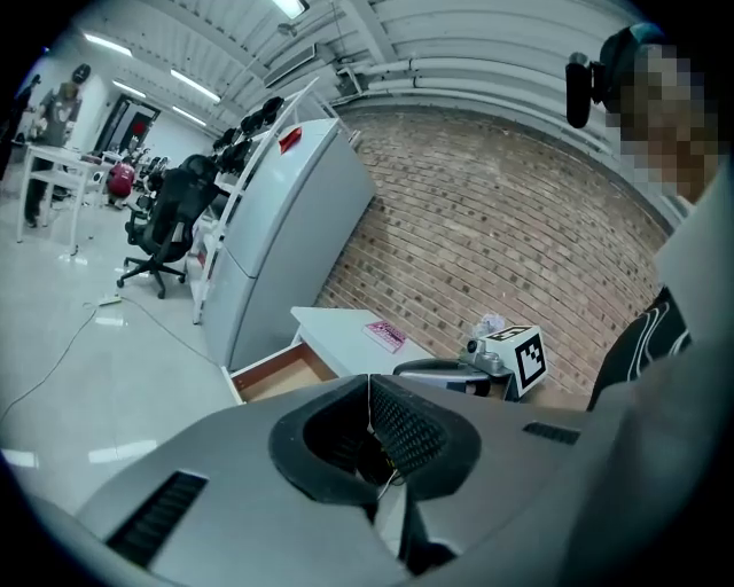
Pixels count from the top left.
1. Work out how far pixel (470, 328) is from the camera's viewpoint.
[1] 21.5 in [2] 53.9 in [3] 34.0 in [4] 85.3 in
[3] 34.0 in
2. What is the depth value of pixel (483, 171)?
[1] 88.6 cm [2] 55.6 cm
[1] 88.6 cm
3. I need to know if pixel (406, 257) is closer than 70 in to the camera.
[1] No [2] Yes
[2] Yes
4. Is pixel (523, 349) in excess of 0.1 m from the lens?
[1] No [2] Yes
[2] Yes
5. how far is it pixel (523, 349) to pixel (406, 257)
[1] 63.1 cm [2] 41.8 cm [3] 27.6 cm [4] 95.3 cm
[4] 95.3 cm
